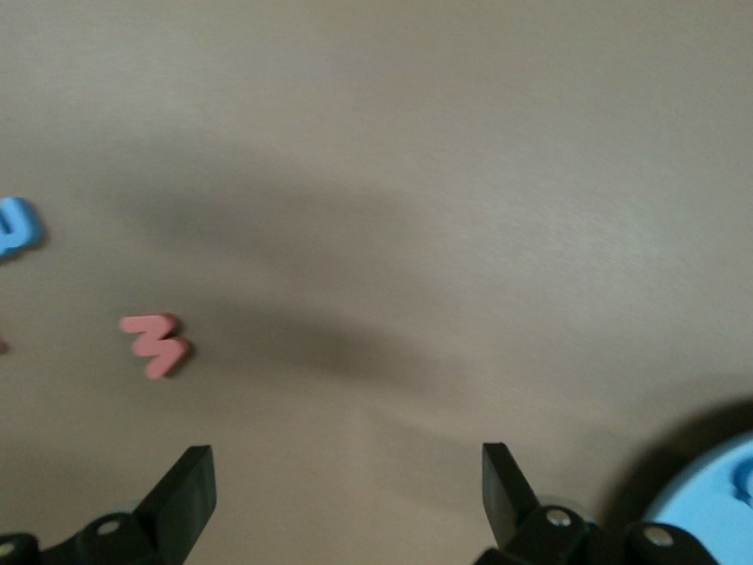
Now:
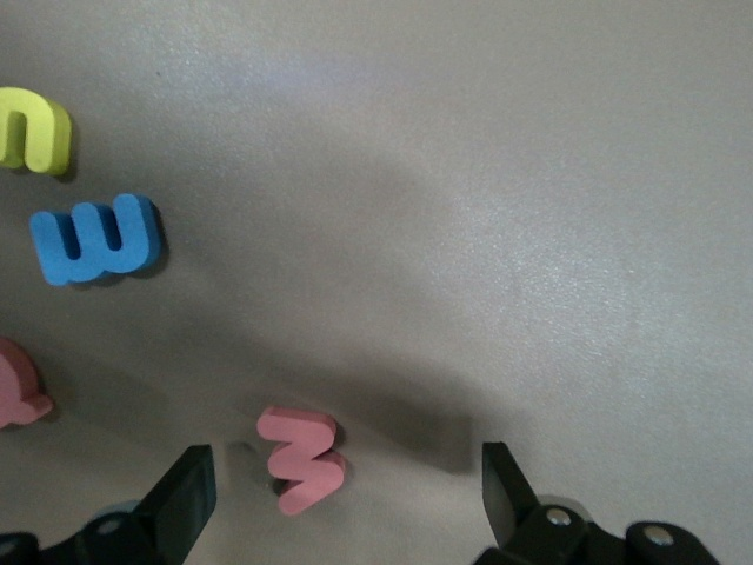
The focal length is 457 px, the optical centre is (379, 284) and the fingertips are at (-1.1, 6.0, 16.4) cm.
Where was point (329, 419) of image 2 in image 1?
[168, 315]
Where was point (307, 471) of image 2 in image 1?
[159, 348]
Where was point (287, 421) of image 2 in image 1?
[139, 319]
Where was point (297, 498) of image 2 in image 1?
[157, 367]
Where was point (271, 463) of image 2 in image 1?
[134, 346]
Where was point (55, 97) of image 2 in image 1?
out of view
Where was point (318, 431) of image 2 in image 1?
[159, 322]
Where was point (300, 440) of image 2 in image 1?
[149, 330]
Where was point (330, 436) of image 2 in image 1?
[168, 324]
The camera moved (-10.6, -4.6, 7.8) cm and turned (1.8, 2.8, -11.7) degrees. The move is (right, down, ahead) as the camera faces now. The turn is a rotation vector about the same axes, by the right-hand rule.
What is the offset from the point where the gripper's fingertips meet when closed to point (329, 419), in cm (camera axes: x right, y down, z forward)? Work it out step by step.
In image 1: (168, 315)
Lens distortion: small
With the camera's turn undone = (168, 315) rotated by (-1.8, -2.8, 11.7) degrees = (137, 283)
Disparity in x = 137 - 329 = -192 px
Pixels from centre = 137 - 379 = -242 px
Depth = (focal length * move right - pixels from centre * move ahead) / disparity = (457 * (-10.6) - (-242) * 7.8) / (-192) = (-4844.2 - (-1887.6)) / (-192) = -2956.6 / (-192) = 15.4 cm
Right of the camera = (x - centre x) * depth / focal length = (329 - 379) * 15.4 / 457 = -1.7 cm
Down from the camera = (y - centre y) * depth / focal length = (419 - 284) * 15.4 / 457 = 4.5 cm
Offset = (right, down, depth) - fingertips = (-1.7, 4.5, 15.4) - (-1.1, 6.0, 16.4) = (-0.6, -1.5, -1.0) cm
Between the fingers? maybe
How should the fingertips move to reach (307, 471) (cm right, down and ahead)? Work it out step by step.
In image 1: (159, 348)
Lens distortion: small
With the camera's turn undone = (159, 348) rotated by (-1.8, -2.8, 11.7) degrees = (120, 315)
Disparity in x = 120 - 307 = -187 px
Pixels from centre = 120 - 379 = -259 px
Depth = (focal length * move right - pixels from centre * move ahead) / disparity = (457 * (-10.6) - (-259) * 7.8) / (-187) = (-4844.2 - (-2020.2)) / (-187) = -2824 / (-187) = 15.1 cm
Right of the camera = (x - centre x) * depth / focal length = (307 - 379) * 15.1 / 457 = -2.4 cm
Down from the camera = (y - centre y) * depth / focal length = (471 - 284) * 15.1 / 457 = 6.2 cm
Offset = (right, down, depth) - fingertips = (-2.4, 6.2, 15.1) - (-1.1, 6.0, 16.4) = (-1.3, 0.2, -1.3) cm
Between the fingers? yes
